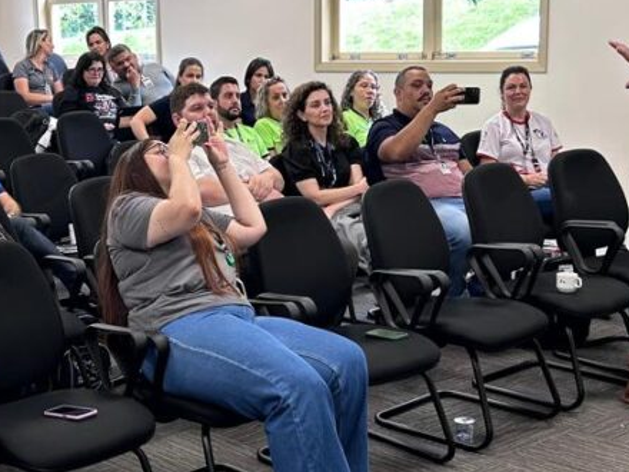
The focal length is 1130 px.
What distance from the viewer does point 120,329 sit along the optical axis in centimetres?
299

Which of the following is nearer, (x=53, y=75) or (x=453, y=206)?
(x=453, y=206)

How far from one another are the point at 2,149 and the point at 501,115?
2.50m

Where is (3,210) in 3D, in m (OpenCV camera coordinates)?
(-1.12, -0.09, 3.99)

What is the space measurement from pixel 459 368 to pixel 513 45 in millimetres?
4067

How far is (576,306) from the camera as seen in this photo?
414cm

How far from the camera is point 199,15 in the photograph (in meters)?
10.2

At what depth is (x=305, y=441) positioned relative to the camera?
2859 mm

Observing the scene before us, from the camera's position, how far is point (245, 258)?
11.8 ft

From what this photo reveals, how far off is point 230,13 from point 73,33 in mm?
2892

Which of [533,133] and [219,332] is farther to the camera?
[533,133]

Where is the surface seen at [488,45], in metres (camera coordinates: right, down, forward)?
(1.24, -1.39, 8.39)

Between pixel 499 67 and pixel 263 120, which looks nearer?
pixel 263 120

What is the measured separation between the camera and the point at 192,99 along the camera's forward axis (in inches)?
187

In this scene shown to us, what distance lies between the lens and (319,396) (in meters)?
2.90

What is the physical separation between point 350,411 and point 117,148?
9.45 ft

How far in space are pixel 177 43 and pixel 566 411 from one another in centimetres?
707

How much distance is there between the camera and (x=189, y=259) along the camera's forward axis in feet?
10.4

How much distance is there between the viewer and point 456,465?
3696 millimetres

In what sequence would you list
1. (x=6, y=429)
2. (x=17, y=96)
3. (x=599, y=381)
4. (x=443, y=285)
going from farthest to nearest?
1. (x=17, y=96)
2. (x=599, y=381)
3. (x=443, y=285)
4. (x=6, y=429)

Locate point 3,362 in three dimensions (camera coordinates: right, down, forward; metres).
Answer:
(-0.81, 0.33, 2.89)

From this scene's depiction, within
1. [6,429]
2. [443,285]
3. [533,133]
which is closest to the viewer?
[6,429]

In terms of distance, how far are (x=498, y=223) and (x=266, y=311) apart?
1247mm
